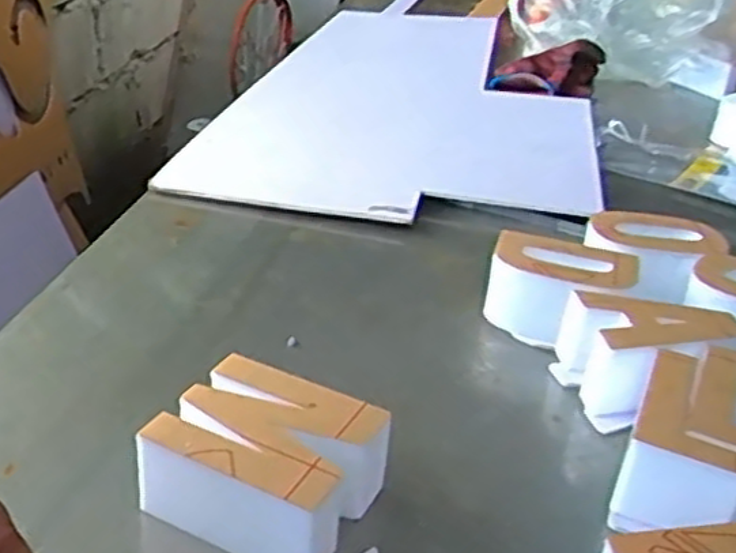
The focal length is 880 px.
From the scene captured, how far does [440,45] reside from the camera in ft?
3.562

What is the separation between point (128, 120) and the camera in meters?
2.234

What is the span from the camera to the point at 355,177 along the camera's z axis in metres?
1.308

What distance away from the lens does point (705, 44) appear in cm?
103.8

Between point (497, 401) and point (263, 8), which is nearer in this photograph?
point (497, 401)

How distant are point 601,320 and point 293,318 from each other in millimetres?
175

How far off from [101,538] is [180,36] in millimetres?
2296

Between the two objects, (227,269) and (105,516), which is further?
(227,269)

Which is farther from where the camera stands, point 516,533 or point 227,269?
point 227,269

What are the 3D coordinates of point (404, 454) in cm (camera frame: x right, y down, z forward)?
(1.8, 8.6, 43.0)

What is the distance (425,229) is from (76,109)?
5.009 feet

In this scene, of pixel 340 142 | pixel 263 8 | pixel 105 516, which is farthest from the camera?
pixel 263 8

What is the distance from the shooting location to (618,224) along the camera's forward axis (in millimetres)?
589

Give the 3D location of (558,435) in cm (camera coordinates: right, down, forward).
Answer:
(9.7, 8.1, 45.6)

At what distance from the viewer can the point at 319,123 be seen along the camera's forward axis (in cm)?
136.7

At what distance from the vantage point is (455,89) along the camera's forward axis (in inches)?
41.13

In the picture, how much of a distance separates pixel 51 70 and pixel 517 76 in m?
1.223

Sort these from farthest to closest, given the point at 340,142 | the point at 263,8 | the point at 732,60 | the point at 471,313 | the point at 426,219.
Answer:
the point at 263,8 > the point at 340,142 > the point at 732,60 > the point at 426,219 > the point at 471,313

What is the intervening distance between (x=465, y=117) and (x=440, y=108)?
0.069 meters

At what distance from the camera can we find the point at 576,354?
490mm

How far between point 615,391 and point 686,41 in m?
0.733

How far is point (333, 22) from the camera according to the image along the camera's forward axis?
4.229 ft

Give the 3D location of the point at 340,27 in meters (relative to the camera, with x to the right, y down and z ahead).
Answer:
(-0.040, -0.363, 1.285)
